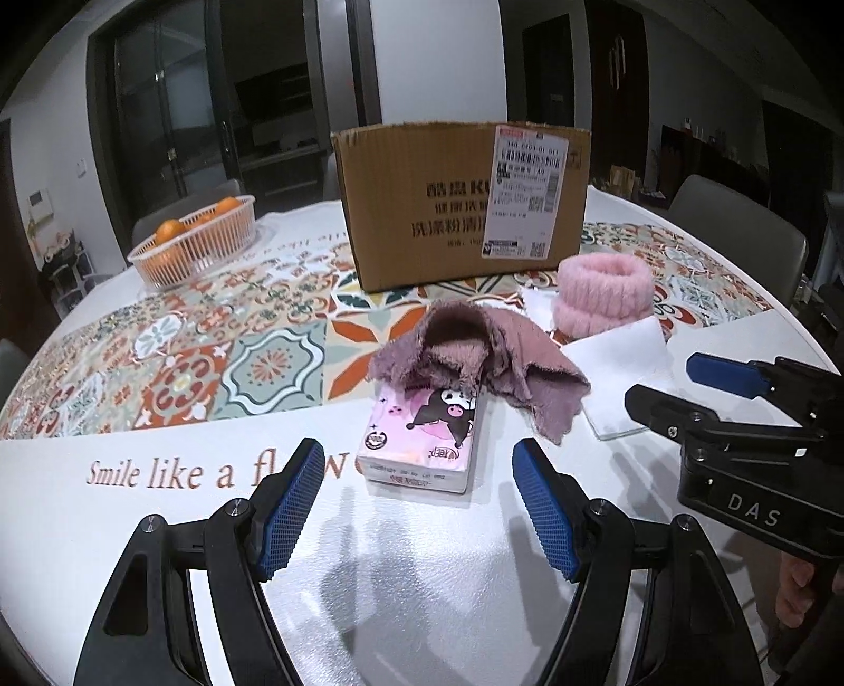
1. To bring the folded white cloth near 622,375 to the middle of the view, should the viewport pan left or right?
right
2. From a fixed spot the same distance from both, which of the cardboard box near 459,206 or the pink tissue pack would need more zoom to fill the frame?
the pink tissue pack
